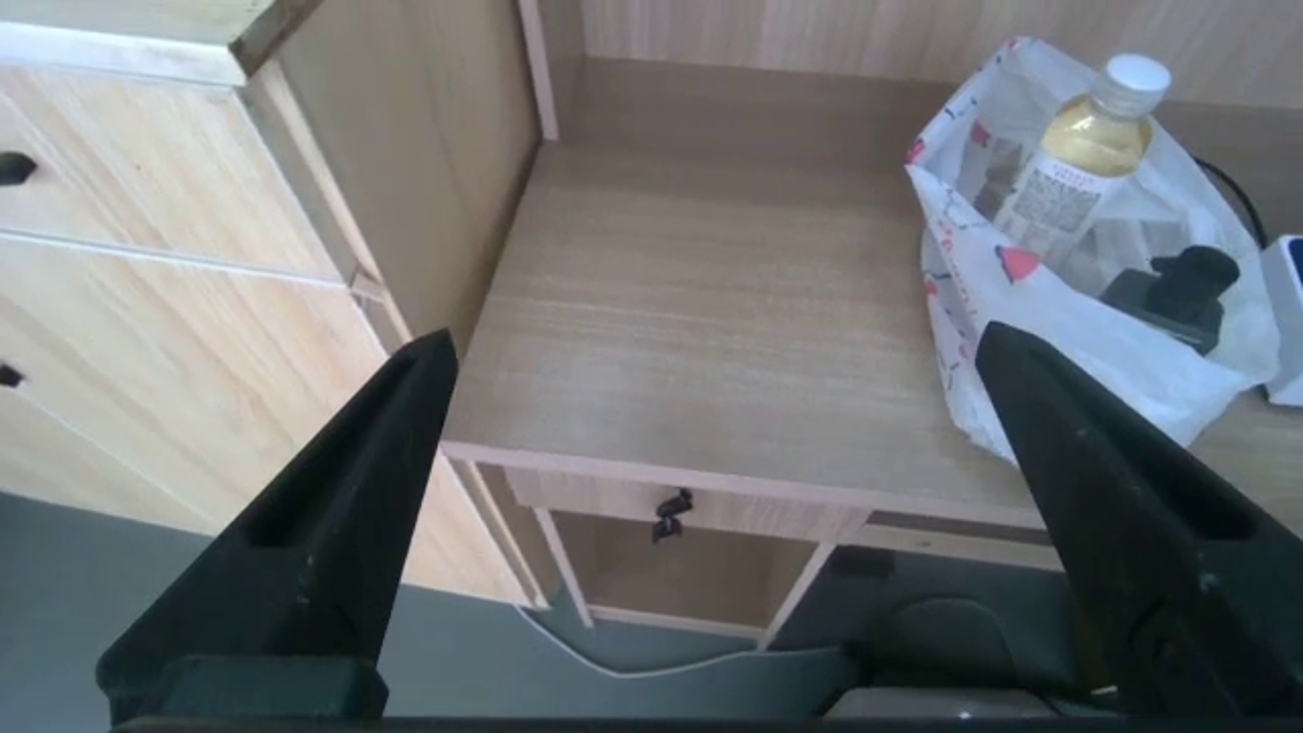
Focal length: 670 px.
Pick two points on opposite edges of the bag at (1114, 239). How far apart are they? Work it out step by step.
Real span ≈ 21.8 cm
Edge pixels: (923, 276), (1235, 216)
Apparent span = √((1235 − 923)² + (276 − 216)²) = 318 px
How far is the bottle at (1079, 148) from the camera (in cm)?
40.2
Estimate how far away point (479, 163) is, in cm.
50.1
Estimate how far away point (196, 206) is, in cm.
34.2
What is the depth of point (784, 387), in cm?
46.1
